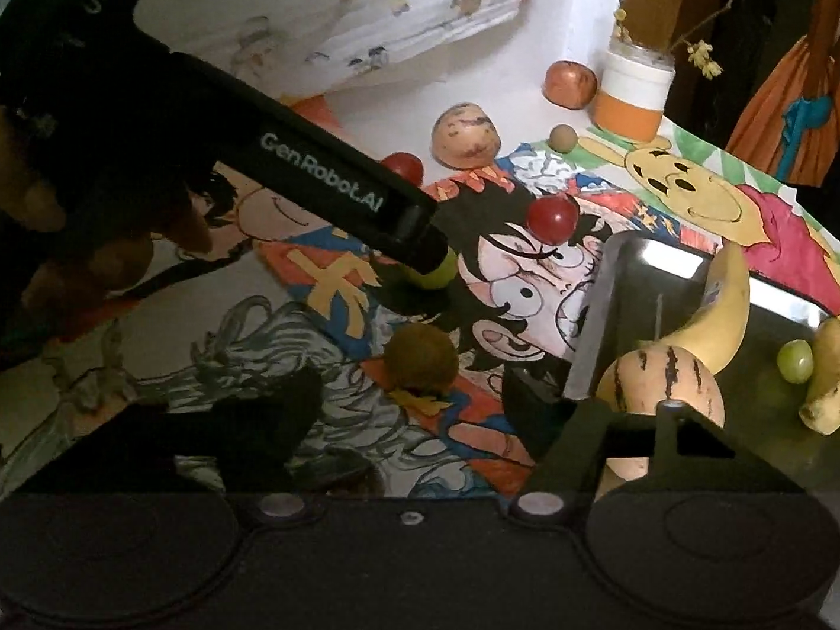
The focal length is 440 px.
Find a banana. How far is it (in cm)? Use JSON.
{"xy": [714, 334], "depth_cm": 18.0}
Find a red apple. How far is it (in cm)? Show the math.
Pixel: (553, 217)
Endpoints: (526, 218), (577, 222)
Span in the image = sqrt((577 - 526)^2 + (222 - 218)^2) = 51 px
Real span: about 3.2 cm
Distance from the camera = focal length * real span / span in the image = 440 * 3.2 / 51 = 27.6 cm
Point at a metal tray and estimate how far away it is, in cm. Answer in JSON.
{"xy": [648, 280], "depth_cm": 25.4}
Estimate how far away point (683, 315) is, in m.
0.231
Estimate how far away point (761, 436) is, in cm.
16.0
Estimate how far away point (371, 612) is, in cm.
3.7
